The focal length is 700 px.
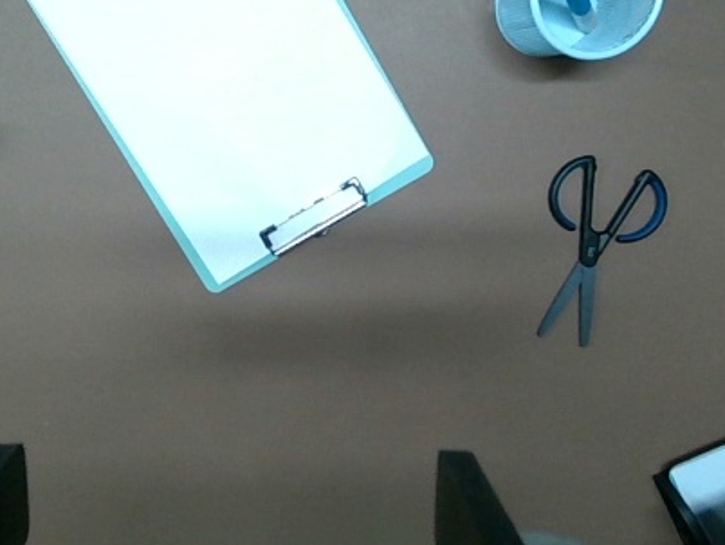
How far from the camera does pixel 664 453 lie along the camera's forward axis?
2.190ft

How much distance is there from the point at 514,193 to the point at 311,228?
0.568 feet

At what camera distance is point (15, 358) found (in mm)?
604

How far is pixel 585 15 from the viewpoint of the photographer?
54.3 centimetres

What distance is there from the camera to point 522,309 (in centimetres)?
62.5

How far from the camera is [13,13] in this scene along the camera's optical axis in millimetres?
531

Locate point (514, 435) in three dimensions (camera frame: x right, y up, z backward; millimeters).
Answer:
(133, -144, -654)

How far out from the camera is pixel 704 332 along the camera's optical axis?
25.25 inches

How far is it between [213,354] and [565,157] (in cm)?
34.4

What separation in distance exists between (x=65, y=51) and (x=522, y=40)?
36.6 centimetres

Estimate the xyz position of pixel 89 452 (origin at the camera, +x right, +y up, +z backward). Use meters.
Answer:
(-0.251, -0.165, -0.631)

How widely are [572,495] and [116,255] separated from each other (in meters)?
0.46

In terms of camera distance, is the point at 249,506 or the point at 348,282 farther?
the point at 249,506

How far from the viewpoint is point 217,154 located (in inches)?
22.49

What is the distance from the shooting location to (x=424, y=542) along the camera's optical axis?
26.56 inches

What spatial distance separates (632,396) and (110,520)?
0.49 m

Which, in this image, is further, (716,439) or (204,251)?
(716,439)

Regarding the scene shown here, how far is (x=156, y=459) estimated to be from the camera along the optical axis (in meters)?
0.64

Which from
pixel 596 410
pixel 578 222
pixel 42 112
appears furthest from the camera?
pixel 596 410

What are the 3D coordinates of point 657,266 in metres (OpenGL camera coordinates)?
(0.248, 0.007, -0.624)

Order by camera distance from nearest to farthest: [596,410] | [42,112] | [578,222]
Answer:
[42,112]
[578,222]
[596,410]

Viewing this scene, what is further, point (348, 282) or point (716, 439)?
point (716, 439)

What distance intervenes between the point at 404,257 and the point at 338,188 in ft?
0.27
